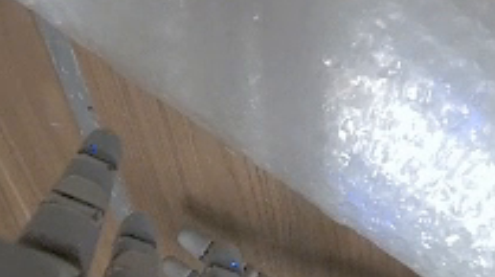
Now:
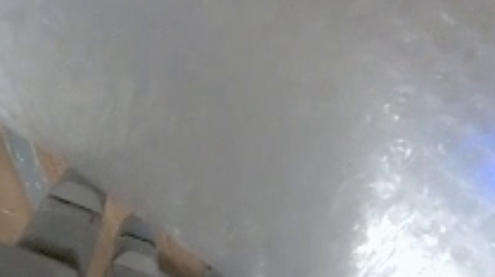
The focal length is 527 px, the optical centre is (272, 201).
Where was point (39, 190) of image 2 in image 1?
[81, 102]
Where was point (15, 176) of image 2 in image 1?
[58, 89]
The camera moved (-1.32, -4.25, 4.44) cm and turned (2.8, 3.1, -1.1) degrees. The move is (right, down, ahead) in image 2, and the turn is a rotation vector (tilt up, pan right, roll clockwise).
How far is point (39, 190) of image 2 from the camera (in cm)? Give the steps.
Match in image 1: (81, 102)
Lens distortion: small, but non-square pixels can throw off triangulation
Depth ≈ 30.6 cm
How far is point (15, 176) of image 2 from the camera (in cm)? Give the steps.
Match in image 1: (58, 89)
Lens distortion: small, but non-square pixels can throw off triangulation
Depth ≈ 30.6 cm
